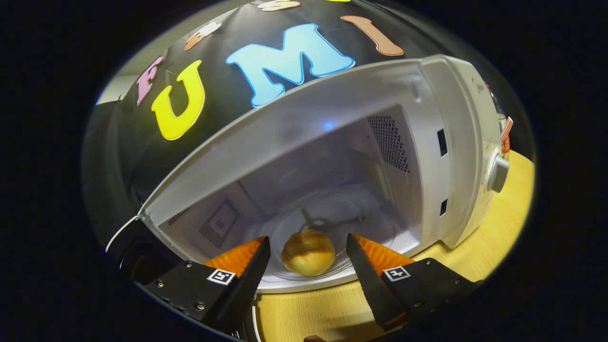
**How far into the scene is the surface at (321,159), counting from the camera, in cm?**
It's about 33.3cm away.

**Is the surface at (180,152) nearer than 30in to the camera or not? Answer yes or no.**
yes

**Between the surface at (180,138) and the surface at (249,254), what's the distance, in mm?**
559mm

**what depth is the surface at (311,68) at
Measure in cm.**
I'd estimate 35.0cm.

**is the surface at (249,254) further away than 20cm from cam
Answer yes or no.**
no

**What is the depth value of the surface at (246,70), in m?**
0.347m from the camera.

